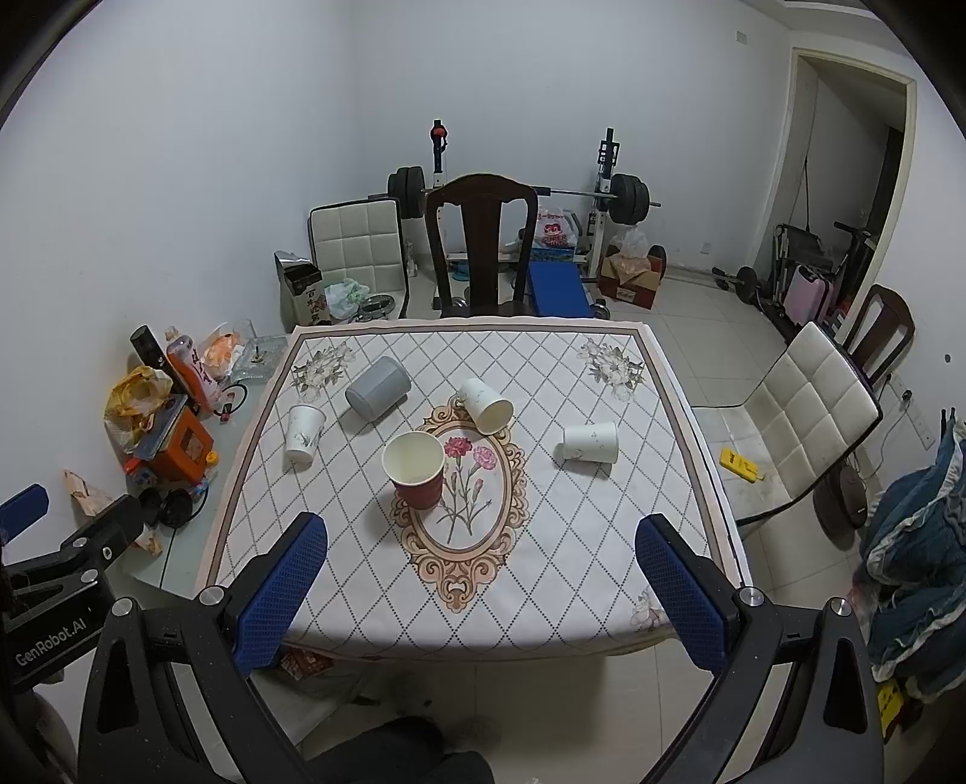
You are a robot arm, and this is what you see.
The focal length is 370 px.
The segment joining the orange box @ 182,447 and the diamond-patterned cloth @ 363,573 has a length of 42.7 centimetres.
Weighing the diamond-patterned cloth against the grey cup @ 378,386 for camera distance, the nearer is the diamond-patterned cloth.
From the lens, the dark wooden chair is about 130.3 centimetres away.
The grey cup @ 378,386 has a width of 8.4 centimetres.
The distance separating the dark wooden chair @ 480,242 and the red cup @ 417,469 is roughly 108.1 centimetres.
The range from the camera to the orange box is 53.1 centimetres.
